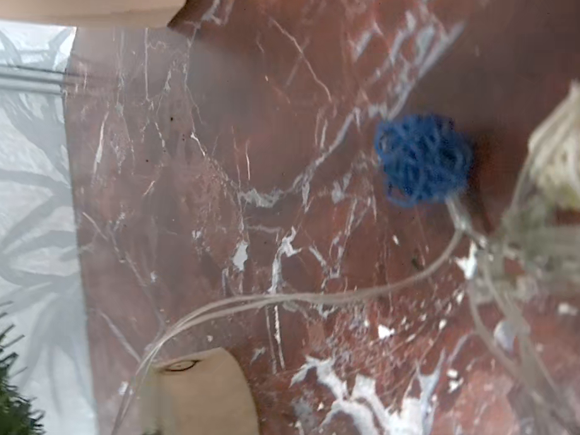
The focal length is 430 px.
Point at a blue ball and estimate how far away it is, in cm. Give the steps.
Pixel: (423, 152)
Opposite edges: (383, 169), (470, 145)
Apparent size = √((470 - 383)² + (169 - 145)²) = 90 px
True size ≈ 2.7 cm
Depth = focal length × true size / apparent size = 430 × 2.7 / 90 = 12.9 cm
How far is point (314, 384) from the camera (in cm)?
21.5
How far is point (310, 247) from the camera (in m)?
0.21
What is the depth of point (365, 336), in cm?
18.3
